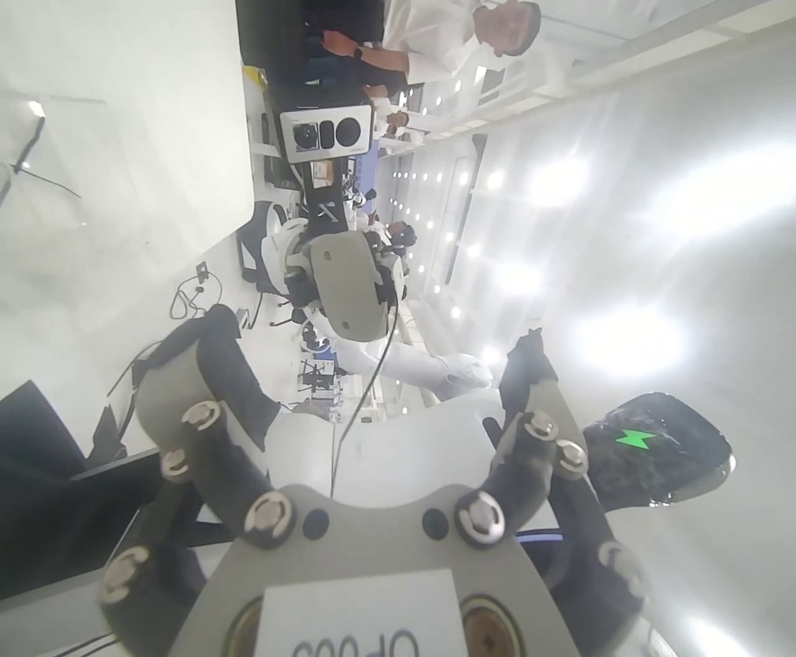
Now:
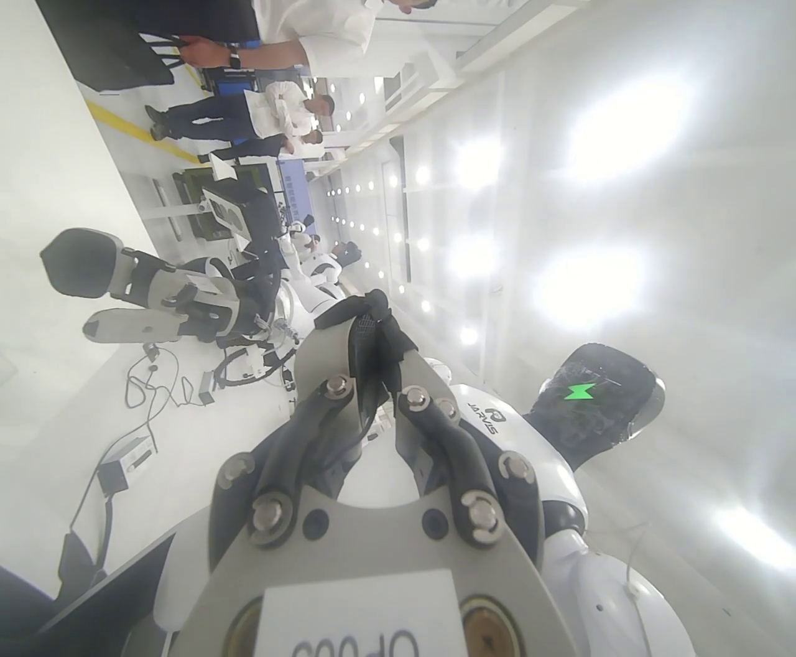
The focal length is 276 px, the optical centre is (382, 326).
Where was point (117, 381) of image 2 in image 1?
[169, 291]
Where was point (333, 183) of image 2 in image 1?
[402, 165]
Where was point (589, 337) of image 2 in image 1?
[617, 394]
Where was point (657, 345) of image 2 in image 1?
hidden
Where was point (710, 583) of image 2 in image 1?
out of view
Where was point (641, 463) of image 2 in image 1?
[627, 535]
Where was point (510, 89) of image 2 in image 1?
[619, 114]
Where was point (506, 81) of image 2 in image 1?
[618, 104]
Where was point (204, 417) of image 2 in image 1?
hidden
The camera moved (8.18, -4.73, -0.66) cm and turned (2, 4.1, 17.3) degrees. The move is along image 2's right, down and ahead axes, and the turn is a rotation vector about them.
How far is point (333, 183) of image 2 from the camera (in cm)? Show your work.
Same point in image 1: (402, 165)
Lens distortion: small
Corrected for the turn = (402, 165) rotated by (-2, -4.1, -17.3) degrees = (336, 181)
Shift in x = 336 − 333 = 3 px, too small to triangulate
Depth ≈ 699.5 cm
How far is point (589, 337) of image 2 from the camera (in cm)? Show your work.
Same point in image 1: (617, 394)
Lens distortion: small
Corrected for the turn = (617, 394) rotated by (-2, -4.1, -17.3) degrees = (596, 333)
Shift in x = 596 − 589 = 7 px, too small to triangulate
Depth ≈ 358.1 cm
